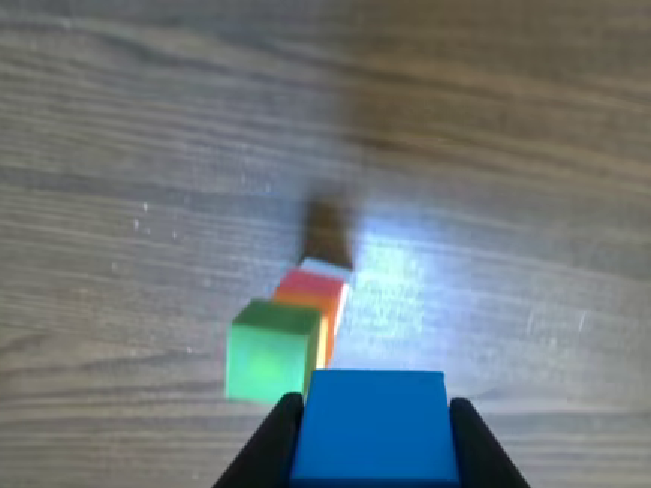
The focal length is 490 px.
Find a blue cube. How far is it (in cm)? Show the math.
Pixel: (373, 476)
Endpoints: (295, 454), (454, 454)
Span in pixels = 454 − 295 = 159 px
True span ≈ 2.5 cm
Depth = focal length × true span / span in pixels = 490 × 2.5 / 159 = 7.7 cm
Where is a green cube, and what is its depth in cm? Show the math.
Pixel: (274, 331)
Endpoints: (267, 402), (278, 304)
Span in pixels = √((278 − 267)² + (402 − 304)²) = 99 px
True span ≈ 3.3 cm
Depth = focal length × true span / span in pixels = 490 × 3.3 / 99 = 16.3 cm
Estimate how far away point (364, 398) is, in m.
0.087
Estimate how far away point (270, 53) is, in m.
0.231
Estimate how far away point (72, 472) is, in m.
0.300
